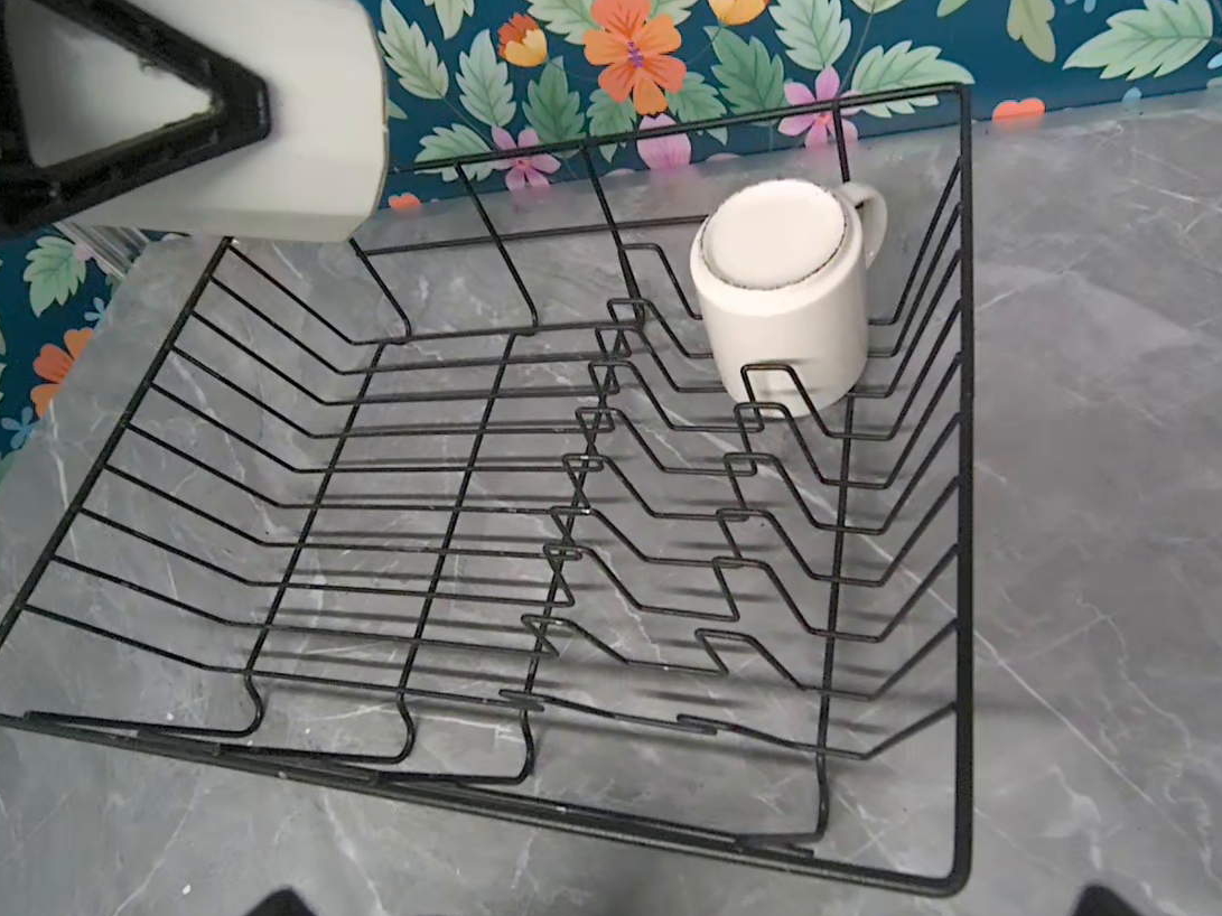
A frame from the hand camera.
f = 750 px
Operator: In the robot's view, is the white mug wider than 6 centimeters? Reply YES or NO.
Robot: YES
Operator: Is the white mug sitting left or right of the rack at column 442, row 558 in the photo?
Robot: right
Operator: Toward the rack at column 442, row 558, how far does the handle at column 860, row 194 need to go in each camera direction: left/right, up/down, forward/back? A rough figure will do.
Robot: left 23 centimeters, then down 18 centimeters, then forward 8 centimeters
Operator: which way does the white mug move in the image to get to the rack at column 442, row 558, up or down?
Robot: down
